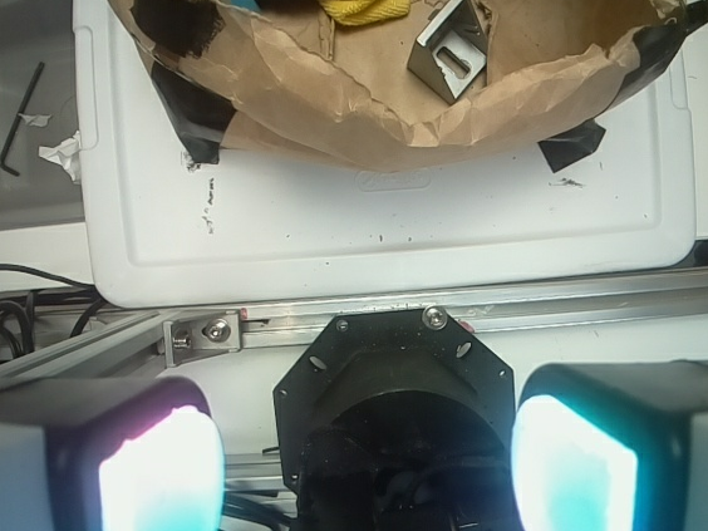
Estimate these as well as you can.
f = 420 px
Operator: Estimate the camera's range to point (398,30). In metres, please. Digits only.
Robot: 0.257
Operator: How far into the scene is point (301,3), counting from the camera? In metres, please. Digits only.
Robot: 0.254
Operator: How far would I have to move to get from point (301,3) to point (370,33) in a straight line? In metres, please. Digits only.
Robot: 0.048
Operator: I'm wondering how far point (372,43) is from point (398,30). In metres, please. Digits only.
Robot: 0.019
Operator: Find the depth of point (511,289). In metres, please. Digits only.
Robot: 0.256
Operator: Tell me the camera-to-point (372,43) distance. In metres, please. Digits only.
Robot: 0.258
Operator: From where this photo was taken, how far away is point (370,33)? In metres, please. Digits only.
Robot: 0.258
